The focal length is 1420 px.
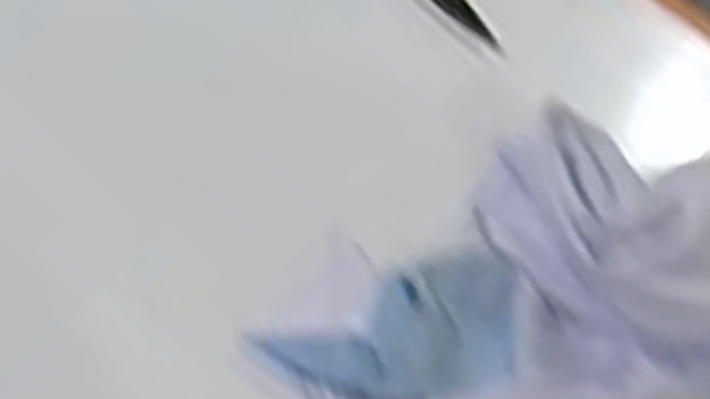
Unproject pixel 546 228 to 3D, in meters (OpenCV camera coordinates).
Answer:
(0.108, 0.016, 0.819)

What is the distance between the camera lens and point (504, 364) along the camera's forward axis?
0.79 metres

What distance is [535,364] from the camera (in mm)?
787

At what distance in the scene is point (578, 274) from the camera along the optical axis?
2.640 ft

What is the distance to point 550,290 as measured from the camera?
80.6 cm

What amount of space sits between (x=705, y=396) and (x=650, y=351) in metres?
0.04

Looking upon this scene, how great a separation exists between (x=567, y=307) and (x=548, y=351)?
0.03 m

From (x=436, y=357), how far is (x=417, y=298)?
3.7cm

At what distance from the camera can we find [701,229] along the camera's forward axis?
834 mm

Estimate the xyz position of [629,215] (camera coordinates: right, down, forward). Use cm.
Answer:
(15.8, 0.9, 83.6)

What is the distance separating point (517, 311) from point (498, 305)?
0.01m

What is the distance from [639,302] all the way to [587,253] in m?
0.04

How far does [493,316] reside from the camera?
804 mm

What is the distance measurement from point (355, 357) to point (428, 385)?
4.6 centimetres

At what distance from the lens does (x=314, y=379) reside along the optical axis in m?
0.80

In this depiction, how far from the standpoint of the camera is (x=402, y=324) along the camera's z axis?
2.637ft

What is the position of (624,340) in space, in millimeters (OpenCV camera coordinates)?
(148, 78, 801)

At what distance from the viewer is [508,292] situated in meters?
0.81
